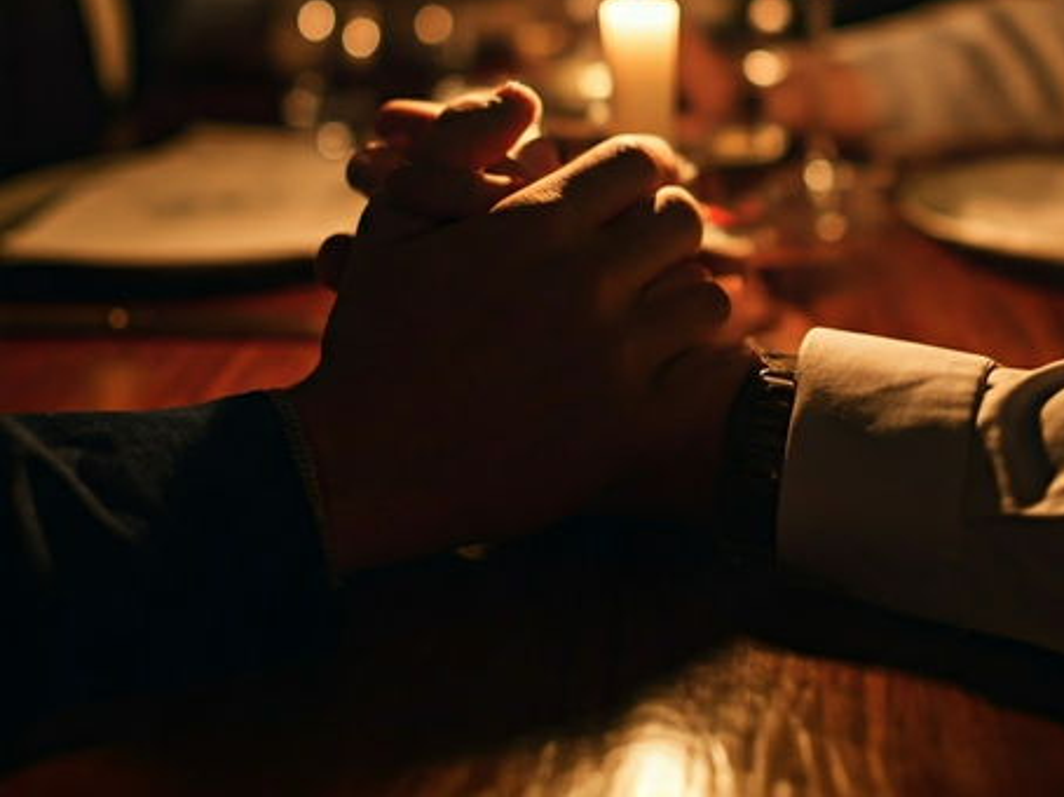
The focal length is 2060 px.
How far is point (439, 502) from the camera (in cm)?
58.2
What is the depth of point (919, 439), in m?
0.58
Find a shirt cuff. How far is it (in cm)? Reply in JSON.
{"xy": [880, 469], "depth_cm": 57.9}
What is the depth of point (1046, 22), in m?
1.24
